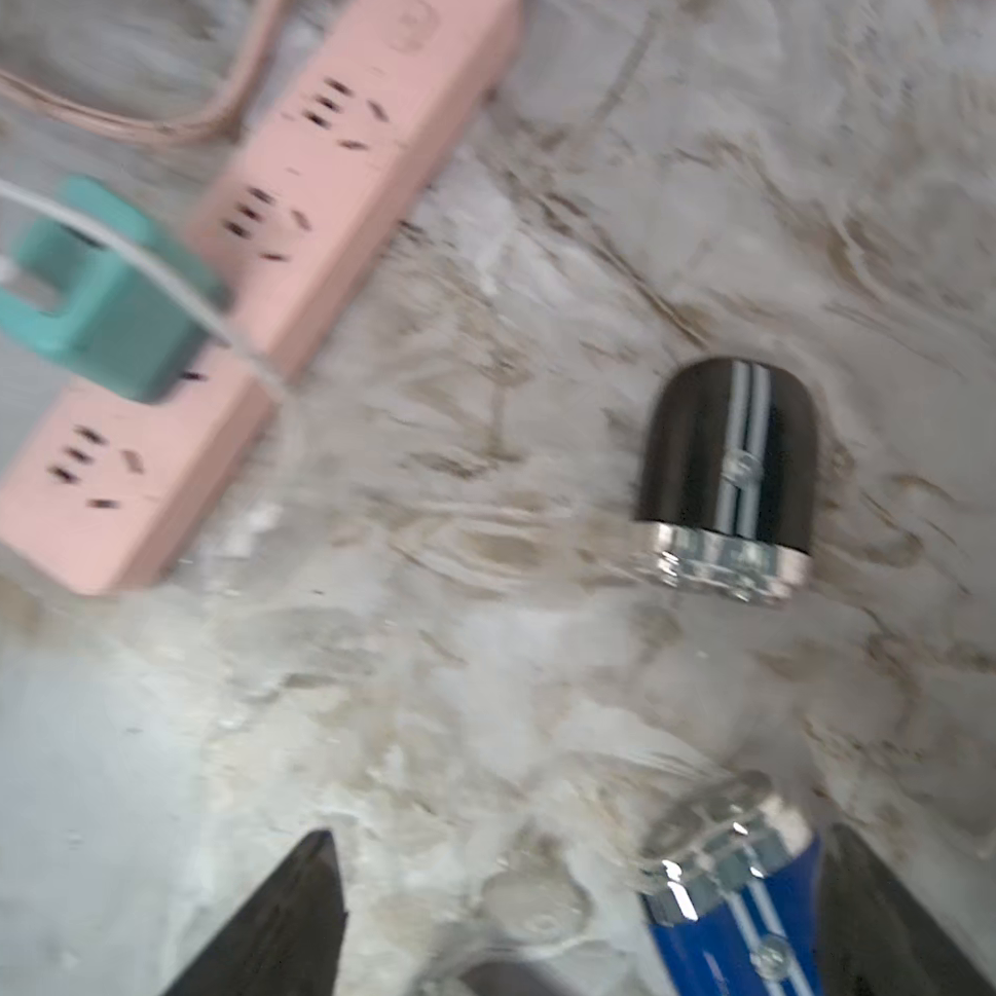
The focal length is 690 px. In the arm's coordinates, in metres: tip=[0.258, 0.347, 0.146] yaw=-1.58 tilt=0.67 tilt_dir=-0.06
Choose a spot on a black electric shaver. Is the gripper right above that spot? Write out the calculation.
Black electric shaver: pixel (730, 478)
Going straight down, the gripper lands at: (567, 728)
Error right in the picture ≈ 0.047 m
Error up in the picture ≈ 0.071 m
Picture right, in the arm's axes = (cos(yaw), sin(yaw)) = (cos(-1.58), sin(-1.58)) = (-0.009, -1.000)
Picture up, in the arm's axes = (-sin(yaw), cos(yaw)) = (1.000, -0.009)
Move = error right · picture right + error up · picture up = 0.047 · (-0.009, -1.000) + 0.071 · (1.000, -0.009) = (0.071, -0.048) m
New position = tip + move = (0.258, 0.347) + (0.071, -0.048) = (0.329, 0.299) m
Distance to move = √(0.071² + (-0.048)²) = 0.086 m
Lined up (within 0.02 m)? 0.086 ≥ 0.02, so no
